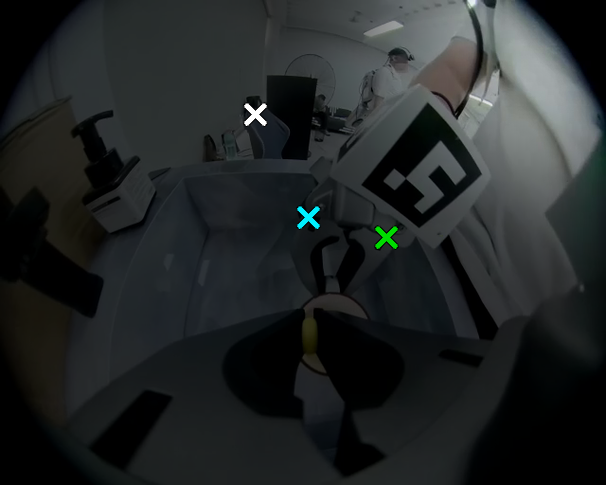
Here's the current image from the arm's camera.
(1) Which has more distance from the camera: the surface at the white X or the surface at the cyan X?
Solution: the surface at the white X
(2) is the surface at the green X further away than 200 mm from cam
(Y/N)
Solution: N
